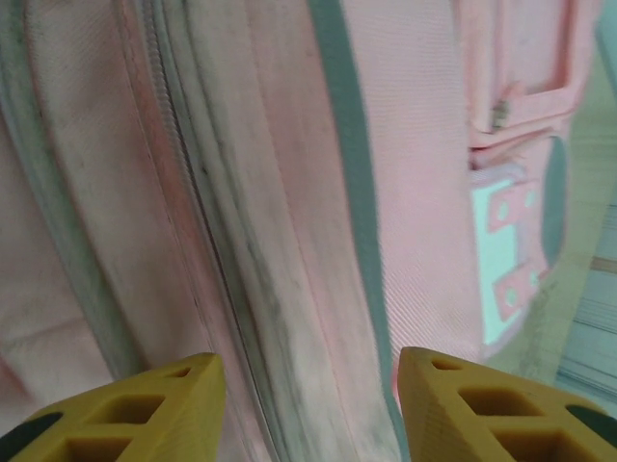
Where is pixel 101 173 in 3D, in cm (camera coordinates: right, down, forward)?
(-4.8, -1.3, 8.8)

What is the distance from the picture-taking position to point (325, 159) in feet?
0.412

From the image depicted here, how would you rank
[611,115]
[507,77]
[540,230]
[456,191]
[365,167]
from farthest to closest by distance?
[611,115]
[540,230]
[507,77]
[456,191]
[365,167]

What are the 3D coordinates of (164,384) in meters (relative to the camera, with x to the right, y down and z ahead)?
(-0.028, 0.031, 0.074)

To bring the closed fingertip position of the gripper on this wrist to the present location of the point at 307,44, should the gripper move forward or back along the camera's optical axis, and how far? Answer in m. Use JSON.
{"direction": "forward", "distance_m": 0.021}

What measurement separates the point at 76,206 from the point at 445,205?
0.156 metres

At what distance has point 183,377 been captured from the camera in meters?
0.077

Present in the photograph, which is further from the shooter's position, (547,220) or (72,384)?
(547,220)

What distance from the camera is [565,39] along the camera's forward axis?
0.260 meters

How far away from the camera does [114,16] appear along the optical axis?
85 mm

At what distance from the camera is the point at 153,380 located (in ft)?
0.247

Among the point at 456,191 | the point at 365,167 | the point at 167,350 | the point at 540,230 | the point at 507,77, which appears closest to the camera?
the point at 167,350

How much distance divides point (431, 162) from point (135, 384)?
14.8 centimetres

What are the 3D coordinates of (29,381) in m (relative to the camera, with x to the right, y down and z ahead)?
(-0.070, 0.039, 0.095)

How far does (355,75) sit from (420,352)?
0.096 m

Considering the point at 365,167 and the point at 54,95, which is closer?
the point at 54,95

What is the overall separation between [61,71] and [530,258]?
0.280 m

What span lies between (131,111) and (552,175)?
290mm

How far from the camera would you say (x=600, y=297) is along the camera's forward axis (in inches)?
27.42

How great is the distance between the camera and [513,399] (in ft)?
0.224

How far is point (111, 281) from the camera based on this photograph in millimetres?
93

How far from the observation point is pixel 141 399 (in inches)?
2.83

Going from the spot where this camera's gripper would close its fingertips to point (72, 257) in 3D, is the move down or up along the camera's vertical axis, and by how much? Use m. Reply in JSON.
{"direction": "up", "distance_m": 0.027}

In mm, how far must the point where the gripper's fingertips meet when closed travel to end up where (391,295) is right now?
83

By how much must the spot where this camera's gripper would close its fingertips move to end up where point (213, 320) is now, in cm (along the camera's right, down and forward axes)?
(-2.8, -0.7, 1.6)

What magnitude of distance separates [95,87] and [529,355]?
64.5 cm
